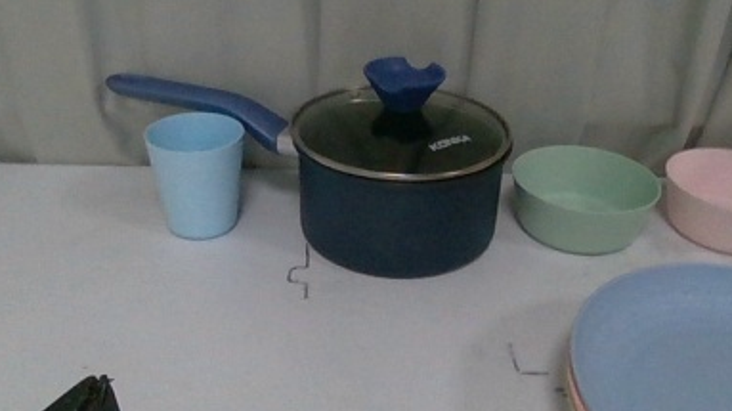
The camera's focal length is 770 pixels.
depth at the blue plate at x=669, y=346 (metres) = 0.486
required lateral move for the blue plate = right
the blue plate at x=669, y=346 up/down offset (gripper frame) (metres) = down 0.242
